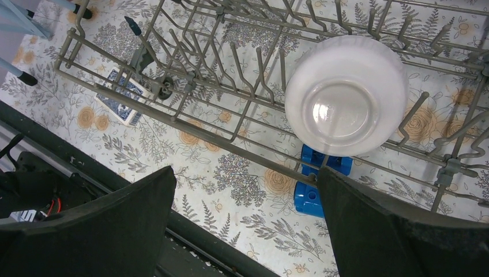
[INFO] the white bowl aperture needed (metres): 0.09
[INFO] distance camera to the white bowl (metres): 0.19
